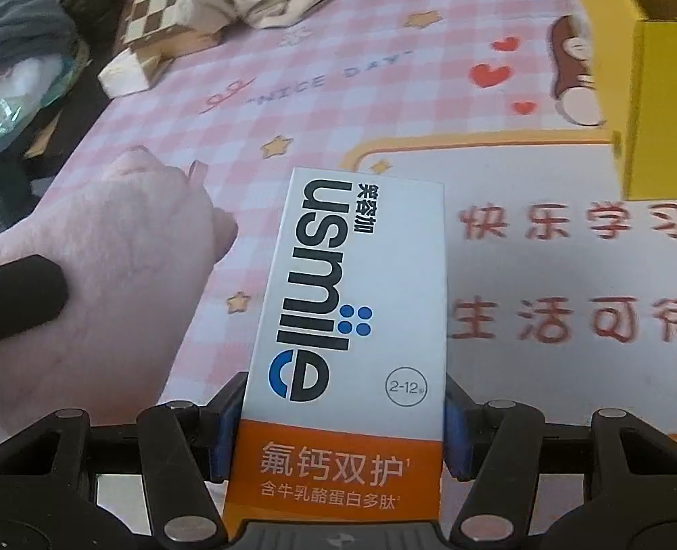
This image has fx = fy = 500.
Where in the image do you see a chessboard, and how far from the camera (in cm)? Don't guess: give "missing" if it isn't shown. (x=152, y=7), 55.2 centimeters
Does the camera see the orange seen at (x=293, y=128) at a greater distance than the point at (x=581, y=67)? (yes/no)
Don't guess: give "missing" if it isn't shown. missing
